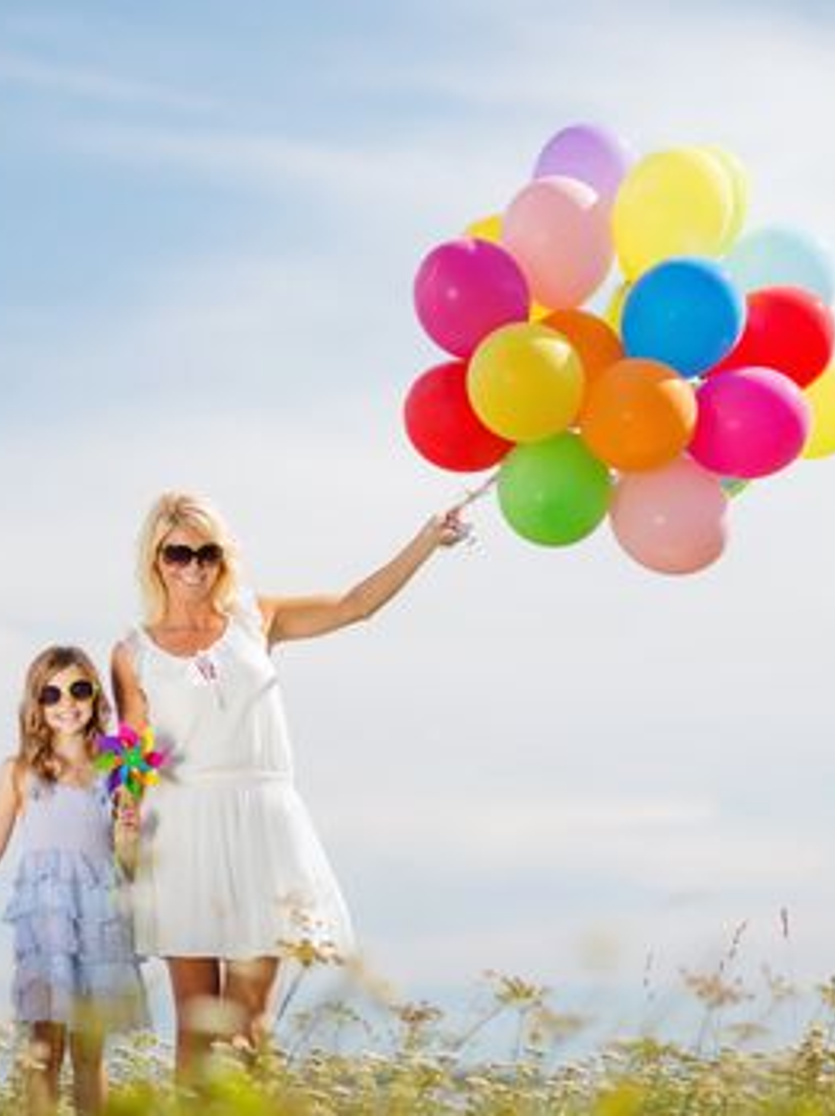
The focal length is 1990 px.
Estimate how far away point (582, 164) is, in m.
6.98
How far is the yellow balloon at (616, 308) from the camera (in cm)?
681.2
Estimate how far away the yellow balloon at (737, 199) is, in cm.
694.1
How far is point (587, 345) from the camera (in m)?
6.57
